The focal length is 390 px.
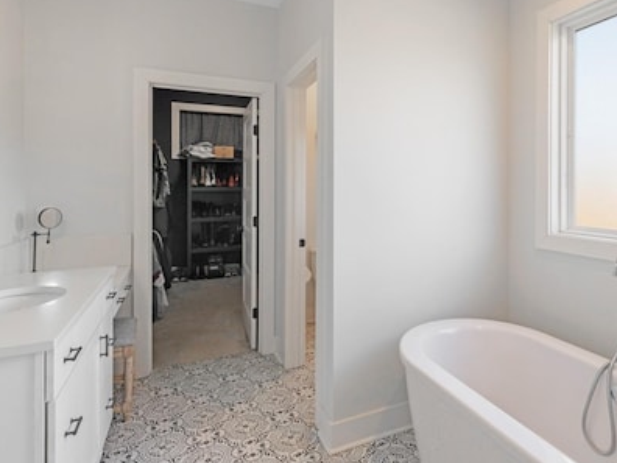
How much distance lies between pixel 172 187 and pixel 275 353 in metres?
3.31

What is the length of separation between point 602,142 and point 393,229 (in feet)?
3.85

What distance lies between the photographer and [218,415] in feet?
7.88

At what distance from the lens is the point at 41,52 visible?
263 cm

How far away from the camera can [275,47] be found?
9.84 feet

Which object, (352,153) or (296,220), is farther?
(296,220)

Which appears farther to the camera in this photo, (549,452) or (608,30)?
(608,30)

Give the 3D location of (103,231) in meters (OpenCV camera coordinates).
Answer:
(-1.29, -0.02, 2.83)

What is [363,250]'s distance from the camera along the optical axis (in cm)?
199

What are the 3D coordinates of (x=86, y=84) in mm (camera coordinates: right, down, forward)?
(-1388, -958, 2713)

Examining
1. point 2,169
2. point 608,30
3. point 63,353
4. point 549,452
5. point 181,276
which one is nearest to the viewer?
point 549,452

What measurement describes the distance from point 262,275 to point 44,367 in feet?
6.29

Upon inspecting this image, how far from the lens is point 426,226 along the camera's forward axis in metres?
2.09

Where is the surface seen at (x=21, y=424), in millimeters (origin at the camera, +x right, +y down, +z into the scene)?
(-761, 516, 1269)

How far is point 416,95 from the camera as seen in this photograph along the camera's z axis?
2.00 meters

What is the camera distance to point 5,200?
2421 millimetres

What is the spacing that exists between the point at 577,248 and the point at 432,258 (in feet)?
2.39

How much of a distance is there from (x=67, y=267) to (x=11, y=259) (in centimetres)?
31

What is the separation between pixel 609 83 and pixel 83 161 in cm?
312

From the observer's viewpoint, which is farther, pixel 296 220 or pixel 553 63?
pixel 296 220

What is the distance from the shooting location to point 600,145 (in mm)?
1792

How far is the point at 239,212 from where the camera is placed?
5845 mm

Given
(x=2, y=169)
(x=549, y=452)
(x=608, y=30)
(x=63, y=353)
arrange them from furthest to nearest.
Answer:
(x=2, y=169), (x=608, y=30), (x=63, y=353), (x=549, y=452)
